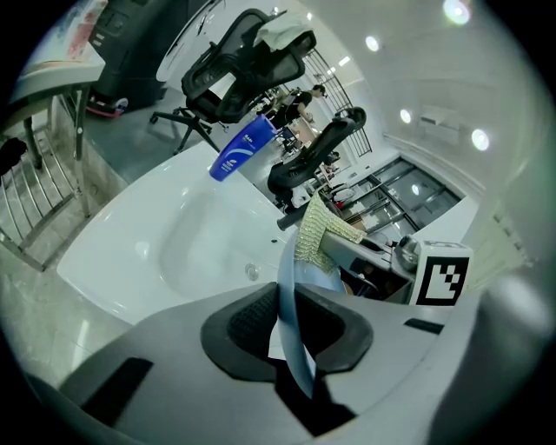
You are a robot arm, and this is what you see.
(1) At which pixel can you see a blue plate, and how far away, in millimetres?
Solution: (x=285, y=276), 108 mm
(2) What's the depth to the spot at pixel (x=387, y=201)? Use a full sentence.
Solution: The picture puts the spot at pixel (x=387, y=201) at a depth of 3900 mm.
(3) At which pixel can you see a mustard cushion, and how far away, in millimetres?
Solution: I'd need a view that shows the mustard cushion, and this one doesn't.
